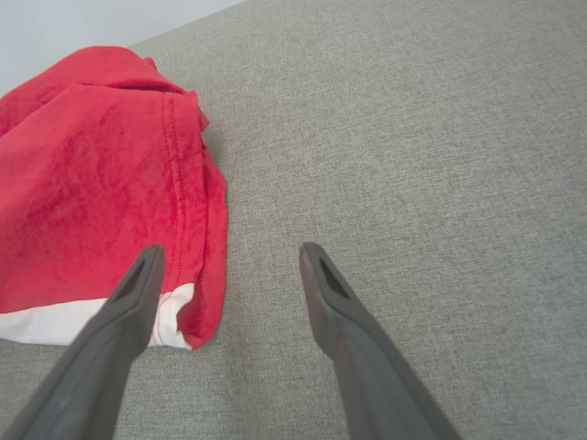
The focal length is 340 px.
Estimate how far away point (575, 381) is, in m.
0.118
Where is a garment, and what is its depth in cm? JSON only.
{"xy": [76, 180], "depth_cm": 18.6}
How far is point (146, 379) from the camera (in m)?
0.169
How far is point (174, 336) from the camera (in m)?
0.148
